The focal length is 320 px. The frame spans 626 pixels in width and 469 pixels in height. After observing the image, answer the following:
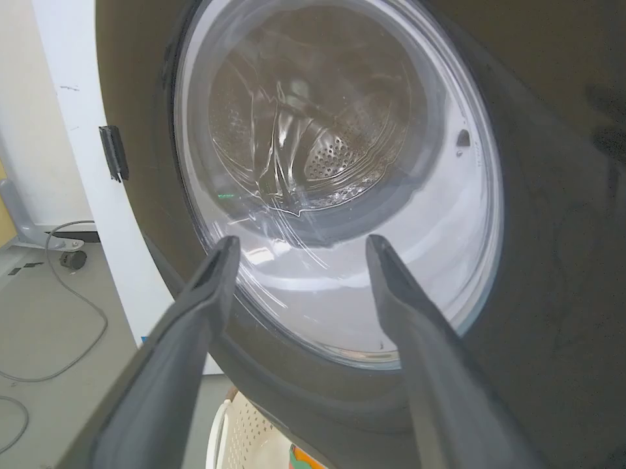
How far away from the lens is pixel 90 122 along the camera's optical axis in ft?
1.160

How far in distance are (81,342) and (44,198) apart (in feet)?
1.701

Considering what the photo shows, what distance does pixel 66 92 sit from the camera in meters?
0.335

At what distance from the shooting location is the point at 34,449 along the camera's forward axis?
50.7 centimetres

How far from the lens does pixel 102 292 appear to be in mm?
836

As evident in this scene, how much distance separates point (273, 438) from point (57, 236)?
93.7cm

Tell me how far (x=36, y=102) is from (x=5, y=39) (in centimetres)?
15.4

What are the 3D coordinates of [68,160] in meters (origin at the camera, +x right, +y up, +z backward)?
(-0.705, 0.212, -0.877)

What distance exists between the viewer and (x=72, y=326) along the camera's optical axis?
0.733 metres

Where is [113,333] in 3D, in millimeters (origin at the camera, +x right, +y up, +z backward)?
(-463, -229, -721)

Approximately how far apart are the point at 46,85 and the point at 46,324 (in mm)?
606

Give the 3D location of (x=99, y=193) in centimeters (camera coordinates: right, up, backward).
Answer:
(-27.8, 5.4, -40.2)

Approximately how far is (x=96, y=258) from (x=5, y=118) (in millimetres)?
450

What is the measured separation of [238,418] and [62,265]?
0.805 m

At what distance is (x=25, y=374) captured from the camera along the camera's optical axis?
623 mm

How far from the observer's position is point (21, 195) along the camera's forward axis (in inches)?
35.92

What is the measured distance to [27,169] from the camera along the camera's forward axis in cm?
87.6

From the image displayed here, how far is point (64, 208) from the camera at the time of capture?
0.952m
